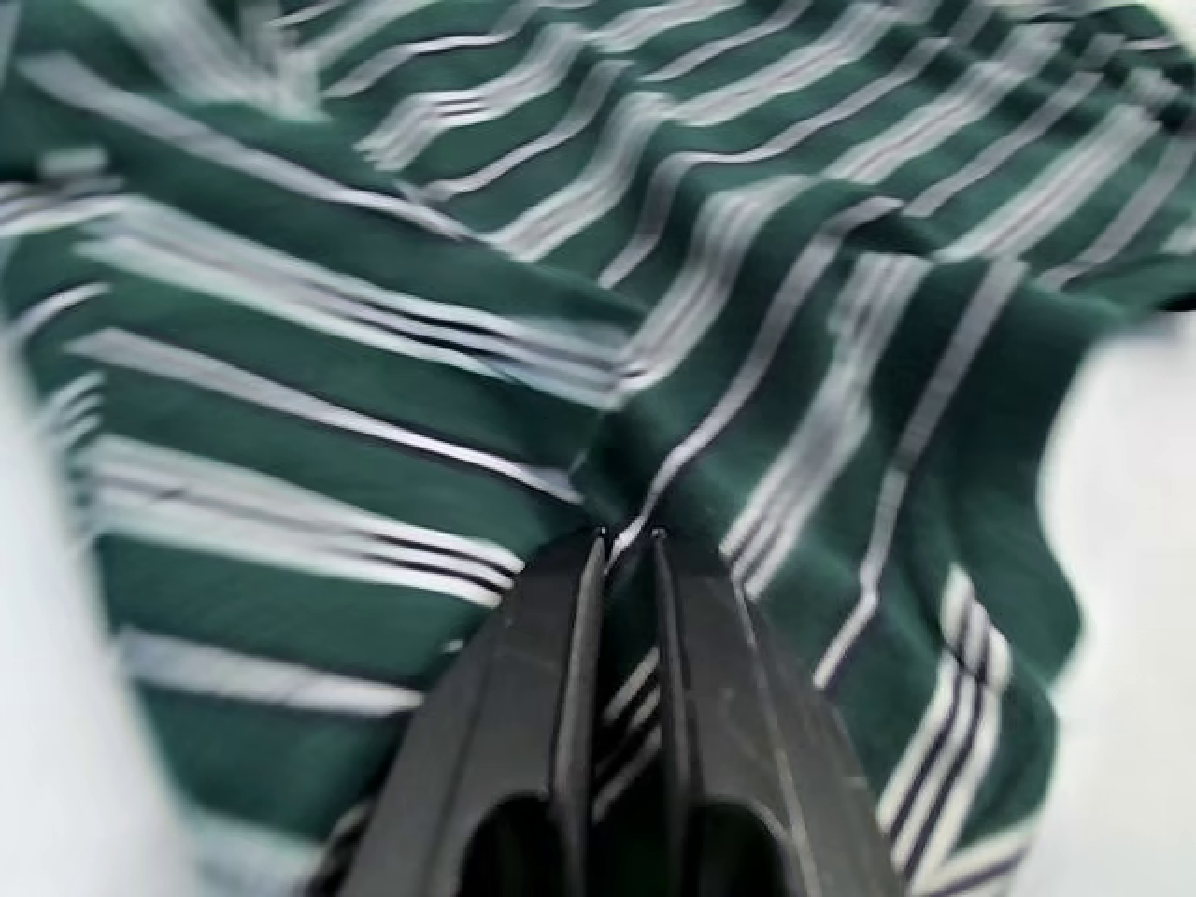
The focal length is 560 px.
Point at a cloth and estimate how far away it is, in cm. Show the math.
Position in the image: (397, 290)
Opposite edges: (55, 448), (1041, 448)
Apparent size = 1041 - 55 = 986 px
True size ≈ 16.3 cm
Depth = focal length × true size / apparent size = 560 × 16.3 / 986 = 9.3 cm
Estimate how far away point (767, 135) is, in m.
0.14
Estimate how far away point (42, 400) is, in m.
0.09
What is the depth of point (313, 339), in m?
0.10
